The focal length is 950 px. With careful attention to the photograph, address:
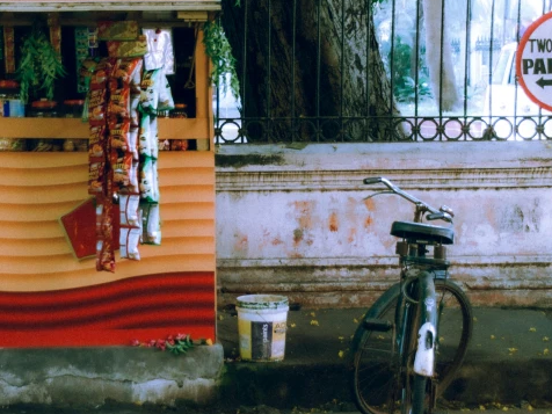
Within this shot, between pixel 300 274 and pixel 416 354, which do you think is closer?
pixel 416 354

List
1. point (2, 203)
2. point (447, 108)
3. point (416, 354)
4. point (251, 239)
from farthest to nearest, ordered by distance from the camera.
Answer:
1. point (447, 108)
2. point (251, 239)
3. point (2, 203)
4. point (416, 354)

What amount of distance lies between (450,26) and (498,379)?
10.4 m

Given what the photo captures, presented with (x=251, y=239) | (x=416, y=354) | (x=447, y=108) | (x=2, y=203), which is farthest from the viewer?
(x=447, y=108)

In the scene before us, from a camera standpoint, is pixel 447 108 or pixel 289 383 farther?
pixel 447 108

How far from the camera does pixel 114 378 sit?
5752 millimetres

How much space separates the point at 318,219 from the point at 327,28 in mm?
1609

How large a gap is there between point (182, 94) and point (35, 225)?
4.07 ft

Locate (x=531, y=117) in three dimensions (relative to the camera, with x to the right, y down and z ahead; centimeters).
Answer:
(198, -69, 744)

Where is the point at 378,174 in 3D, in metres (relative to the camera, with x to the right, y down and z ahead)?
(0.78, -0.25, 7.24)

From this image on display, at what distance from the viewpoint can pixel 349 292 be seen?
290 inches

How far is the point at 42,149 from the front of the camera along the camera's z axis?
5.70m

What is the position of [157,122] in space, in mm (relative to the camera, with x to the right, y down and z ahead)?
(-705, -502, 5609)

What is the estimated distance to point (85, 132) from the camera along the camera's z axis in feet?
18.8

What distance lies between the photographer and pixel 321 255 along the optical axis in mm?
7331

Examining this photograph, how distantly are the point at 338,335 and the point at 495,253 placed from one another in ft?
5.39

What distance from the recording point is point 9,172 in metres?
5.65

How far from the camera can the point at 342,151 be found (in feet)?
24.0

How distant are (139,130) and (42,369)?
1.61m

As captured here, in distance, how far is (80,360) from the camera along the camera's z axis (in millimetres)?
5734

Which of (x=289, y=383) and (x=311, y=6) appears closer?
(x=289, y=383)

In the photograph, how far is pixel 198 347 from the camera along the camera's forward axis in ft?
19.1

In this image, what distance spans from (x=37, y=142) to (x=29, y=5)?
0.90 meters
